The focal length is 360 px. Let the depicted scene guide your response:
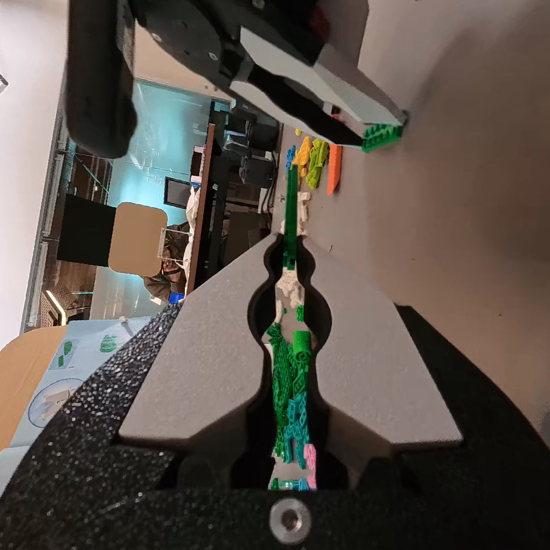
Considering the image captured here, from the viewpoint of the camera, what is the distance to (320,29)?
190mm

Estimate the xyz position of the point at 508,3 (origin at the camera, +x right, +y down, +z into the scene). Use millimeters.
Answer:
(95, -110, 141)

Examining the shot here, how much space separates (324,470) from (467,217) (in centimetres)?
19.0

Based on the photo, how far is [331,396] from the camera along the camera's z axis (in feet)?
0.233

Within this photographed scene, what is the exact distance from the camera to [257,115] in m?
0.627

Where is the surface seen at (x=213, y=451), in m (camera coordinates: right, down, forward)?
(-0.011, 0.033, 0.067)

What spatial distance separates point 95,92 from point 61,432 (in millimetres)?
173

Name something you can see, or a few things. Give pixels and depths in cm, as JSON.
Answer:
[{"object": "thin green plate", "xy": [292, 206], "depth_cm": 15.0}]

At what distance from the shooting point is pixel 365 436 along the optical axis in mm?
65

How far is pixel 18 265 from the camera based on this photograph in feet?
11.897

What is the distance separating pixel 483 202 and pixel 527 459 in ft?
0.355

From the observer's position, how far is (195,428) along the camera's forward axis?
66mm

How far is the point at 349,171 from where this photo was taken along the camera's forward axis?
28.5cm

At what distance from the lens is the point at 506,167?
0.131 meters
